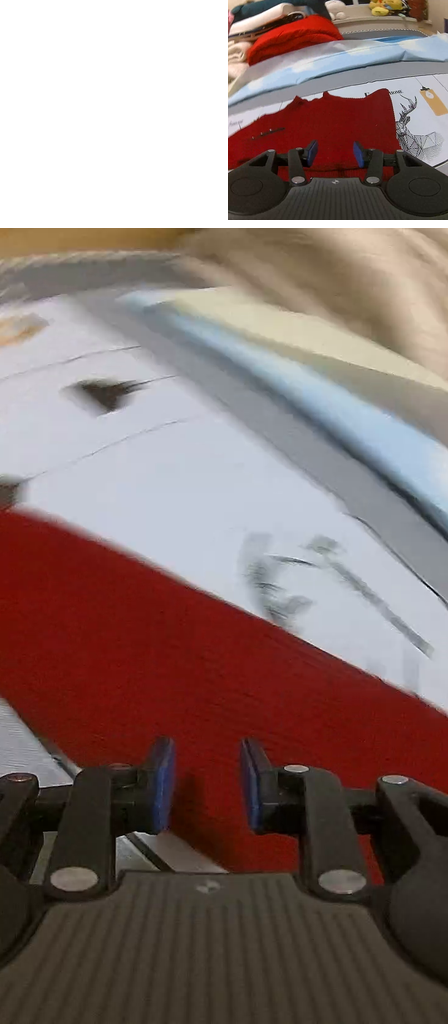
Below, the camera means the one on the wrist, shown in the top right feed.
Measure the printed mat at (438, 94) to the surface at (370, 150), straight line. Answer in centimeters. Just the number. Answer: 39.1
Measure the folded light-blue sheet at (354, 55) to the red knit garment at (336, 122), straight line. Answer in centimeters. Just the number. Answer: 38.5
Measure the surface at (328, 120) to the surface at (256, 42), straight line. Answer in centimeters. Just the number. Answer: 67.0
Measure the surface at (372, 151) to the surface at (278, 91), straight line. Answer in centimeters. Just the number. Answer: 53.4
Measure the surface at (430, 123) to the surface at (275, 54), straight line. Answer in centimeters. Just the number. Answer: 74.8
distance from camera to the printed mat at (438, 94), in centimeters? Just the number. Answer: 32.0
